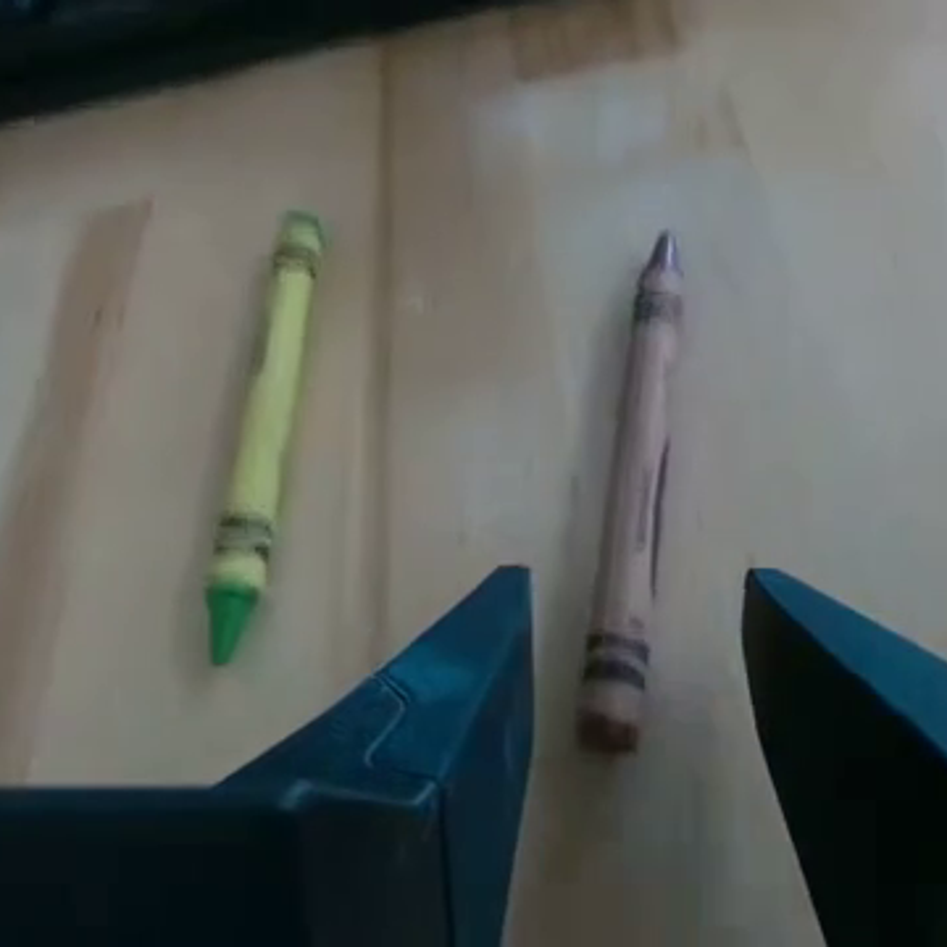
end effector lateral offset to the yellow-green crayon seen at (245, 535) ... 6 centimetres to the left
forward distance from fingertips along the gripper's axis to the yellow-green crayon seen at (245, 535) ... 2 centimetres
